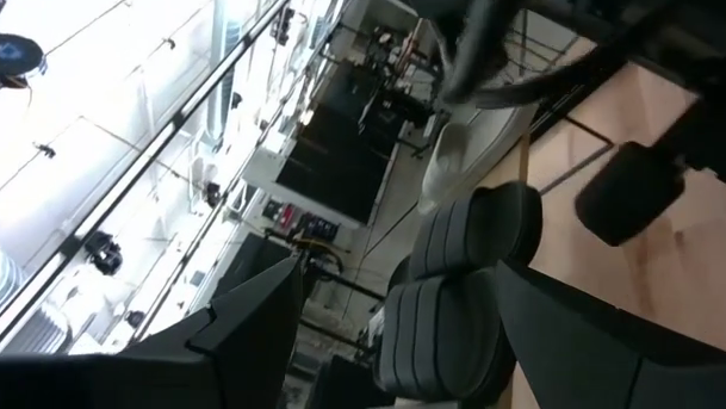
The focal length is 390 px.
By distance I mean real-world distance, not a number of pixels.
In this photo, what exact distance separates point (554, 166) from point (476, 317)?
0.43m

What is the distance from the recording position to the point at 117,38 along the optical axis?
3241 millimetres

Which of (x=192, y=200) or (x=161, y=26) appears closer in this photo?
(x=161, y=26)

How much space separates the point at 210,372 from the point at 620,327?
6.8 centimetres

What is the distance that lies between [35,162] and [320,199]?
2943mm

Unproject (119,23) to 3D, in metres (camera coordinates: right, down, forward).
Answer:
(-2.024, -1.508, 3.198)

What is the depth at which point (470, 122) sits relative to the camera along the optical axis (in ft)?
1.85

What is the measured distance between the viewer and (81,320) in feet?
13.26

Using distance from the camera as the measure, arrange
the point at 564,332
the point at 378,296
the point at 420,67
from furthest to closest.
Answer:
the point at 420,67 > the point at 378,296 > the point at 564,332

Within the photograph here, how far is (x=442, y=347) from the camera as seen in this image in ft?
1.02

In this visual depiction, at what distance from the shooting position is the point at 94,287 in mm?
4160

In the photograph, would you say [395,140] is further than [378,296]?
Yes

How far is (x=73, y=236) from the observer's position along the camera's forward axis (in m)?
2.42

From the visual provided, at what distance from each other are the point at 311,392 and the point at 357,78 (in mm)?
3682

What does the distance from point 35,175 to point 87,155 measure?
52.0 centimetres

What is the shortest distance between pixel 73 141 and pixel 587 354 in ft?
13.44

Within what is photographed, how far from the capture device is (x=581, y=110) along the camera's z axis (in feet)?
2.08

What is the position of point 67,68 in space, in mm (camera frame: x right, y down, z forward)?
(-2224, -1023, 2890)

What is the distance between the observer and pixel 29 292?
88.27 inches

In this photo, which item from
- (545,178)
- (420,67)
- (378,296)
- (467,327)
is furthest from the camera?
(420,67)

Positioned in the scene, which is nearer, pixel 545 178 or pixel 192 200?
pixel 545 178

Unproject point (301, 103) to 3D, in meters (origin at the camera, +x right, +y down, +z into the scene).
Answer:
(-0.793, -1.296, 4.949)

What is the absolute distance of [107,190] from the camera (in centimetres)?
266.1
